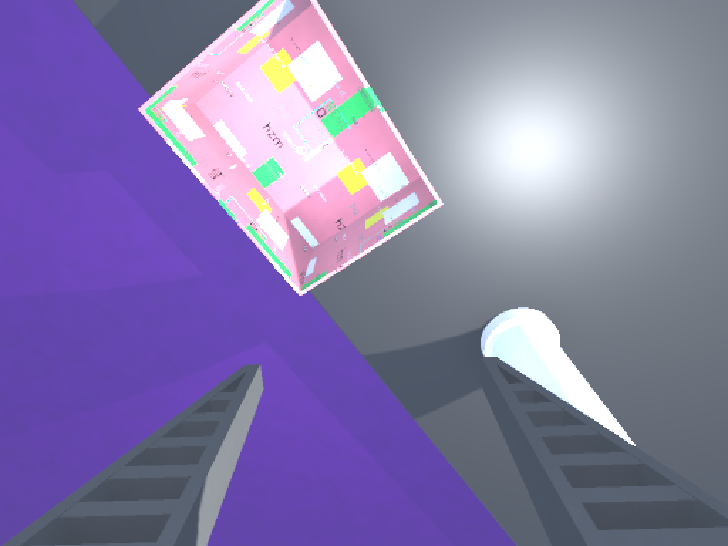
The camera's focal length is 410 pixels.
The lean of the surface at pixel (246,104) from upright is 90 deg.
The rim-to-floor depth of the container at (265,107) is 3.9 inches.
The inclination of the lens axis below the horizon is 65 deg.
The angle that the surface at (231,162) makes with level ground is 90 deg.
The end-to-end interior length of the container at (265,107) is 7.1 inches.
